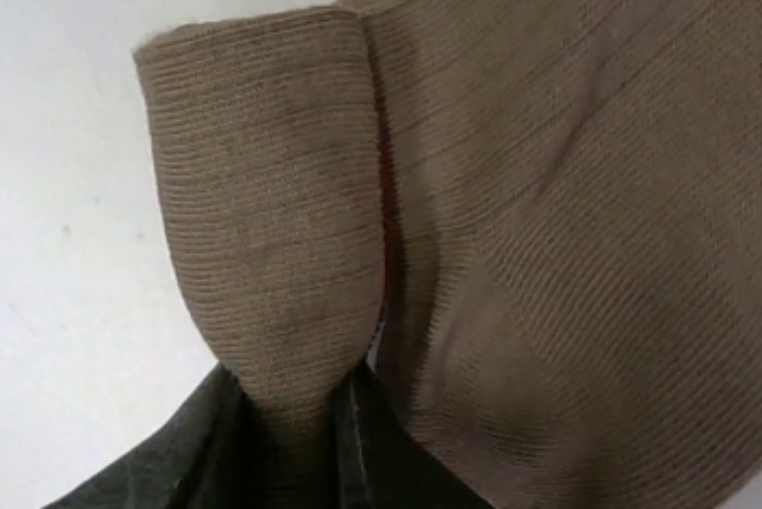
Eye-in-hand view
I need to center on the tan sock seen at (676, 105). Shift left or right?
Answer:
Right, that's it.
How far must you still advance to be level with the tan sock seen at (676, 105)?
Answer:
6 mm ahead.
